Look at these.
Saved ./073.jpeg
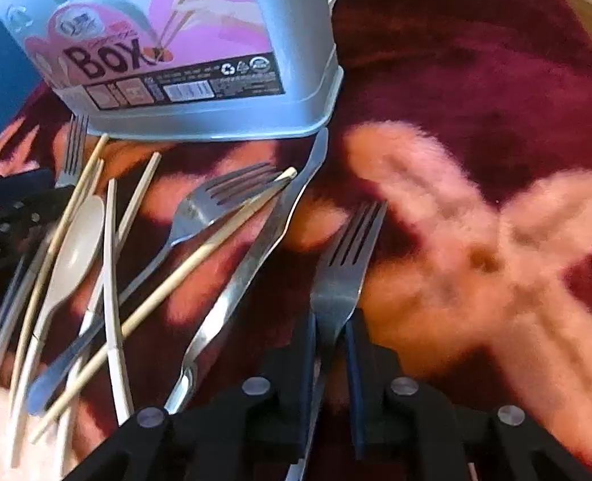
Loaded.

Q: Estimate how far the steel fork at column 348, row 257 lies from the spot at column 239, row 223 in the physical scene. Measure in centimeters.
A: approximately 5.0 centimeters
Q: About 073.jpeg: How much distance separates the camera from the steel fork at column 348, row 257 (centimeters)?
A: approximately 13.0 centimeters
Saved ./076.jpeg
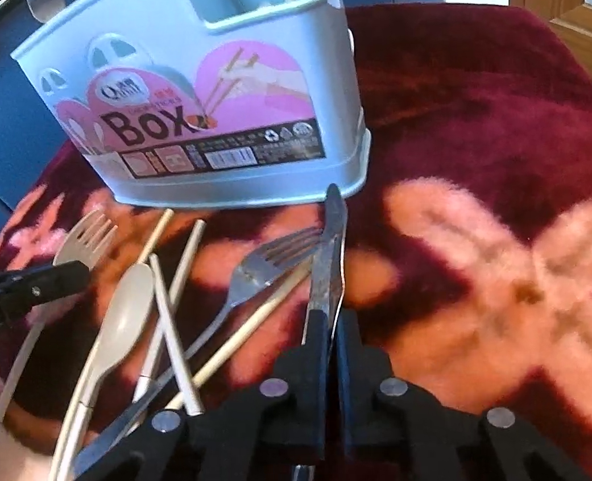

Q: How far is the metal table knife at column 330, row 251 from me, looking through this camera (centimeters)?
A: approximately 14.5 centimeters
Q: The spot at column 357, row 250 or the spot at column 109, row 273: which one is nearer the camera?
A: the spot at column 357, row 250
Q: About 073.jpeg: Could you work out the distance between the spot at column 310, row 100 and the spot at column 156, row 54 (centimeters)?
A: approximately 7.8 centimeters
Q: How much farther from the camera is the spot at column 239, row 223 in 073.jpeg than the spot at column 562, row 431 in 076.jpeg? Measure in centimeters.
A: 6.5 centimeters
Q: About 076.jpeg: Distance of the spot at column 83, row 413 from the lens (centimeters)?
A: approximately 13.6 centimeters
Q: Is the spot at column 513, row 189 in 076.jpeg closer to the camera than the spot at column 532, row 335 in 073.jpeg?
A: no
